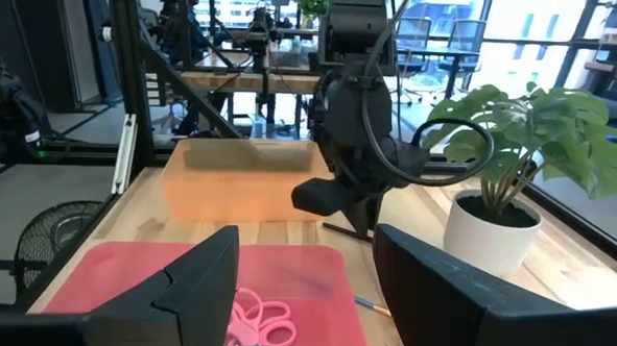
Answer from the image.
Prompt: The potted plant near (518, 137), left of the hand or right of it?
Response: Right

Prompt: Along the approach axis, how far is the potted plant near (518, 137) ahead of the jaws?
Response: 0.22 m

